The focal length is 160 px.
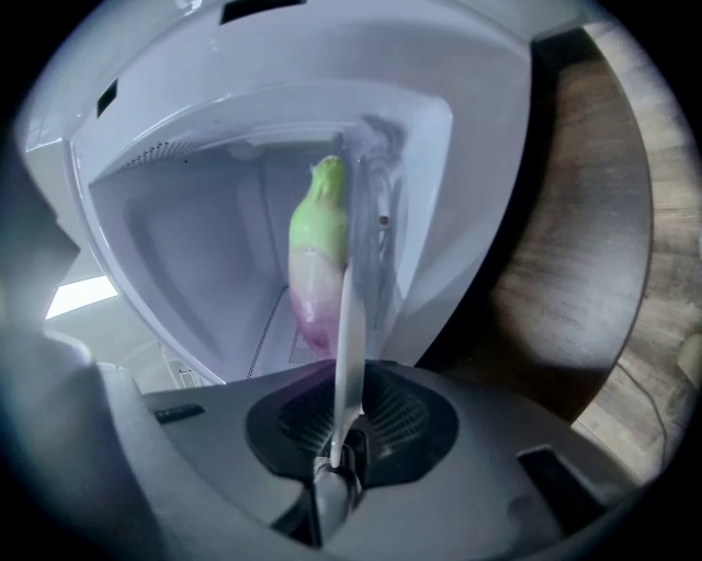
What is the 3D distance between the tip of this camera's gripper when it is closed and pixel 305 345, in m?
0.21

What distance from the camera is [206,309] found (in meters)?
0.15

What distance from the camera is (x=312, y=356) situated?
27.1cm

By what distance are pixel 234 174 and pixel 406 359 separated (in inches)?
10.96

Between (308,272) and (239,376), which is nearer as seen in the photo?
(308,272)

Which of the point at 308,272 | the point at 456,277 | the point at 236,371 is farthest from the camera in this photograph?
the point at 236,371

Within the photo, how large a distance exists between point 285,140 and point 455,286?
13.6cm

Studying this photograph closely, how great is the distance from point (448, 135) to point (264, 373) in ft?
1.01

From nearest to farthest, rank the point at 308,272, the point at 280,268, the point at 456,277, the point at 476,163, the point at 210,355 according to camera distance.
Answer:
the point at 476,163 → the point at 456,277 → the point at 308,272 → the point at 210,355 → the point at 280,268

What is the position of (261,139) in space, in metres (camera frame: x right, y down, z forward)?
(-0.060, -0.091, 0.083)

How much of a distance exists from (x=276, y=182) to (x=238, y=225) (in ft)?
0.34

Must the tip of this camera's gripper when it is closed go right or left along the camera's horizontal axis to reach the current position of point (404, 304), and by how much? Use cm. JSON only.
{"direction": "right", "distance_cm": 3.0}

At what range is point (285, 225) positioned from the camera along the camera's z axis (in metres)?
0.31

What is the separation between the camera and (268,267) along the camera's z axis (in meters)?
0.32

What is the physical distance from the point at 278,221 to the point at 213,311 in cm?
20.7

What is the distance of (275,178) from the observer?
0.814 feet

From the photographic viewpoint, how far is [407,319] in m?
0.08

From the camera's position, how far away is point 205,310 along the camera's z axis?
0.14 metres

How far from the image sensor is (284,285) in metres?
0.38

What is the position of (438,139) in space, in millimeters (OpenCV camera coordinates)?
(25, -40, 37)

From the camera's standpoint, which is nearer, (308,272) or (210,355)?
(308,272)

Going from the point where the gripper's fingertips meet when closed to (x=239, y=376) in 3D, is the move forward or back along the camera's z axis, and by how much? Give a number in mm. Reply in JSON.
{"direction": "forward", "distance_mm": 79}

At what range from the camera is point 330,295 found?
10.1 centimetres

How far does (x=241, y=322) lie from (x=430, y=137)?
28.1cm

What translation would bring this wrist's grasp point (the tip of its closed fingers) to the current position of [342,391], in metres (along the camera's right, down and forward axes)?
(0.002, 0.007, -0.030)

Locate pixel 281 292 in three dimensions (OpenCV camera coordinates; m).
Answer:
(-0.160, 0.036, 0.358)
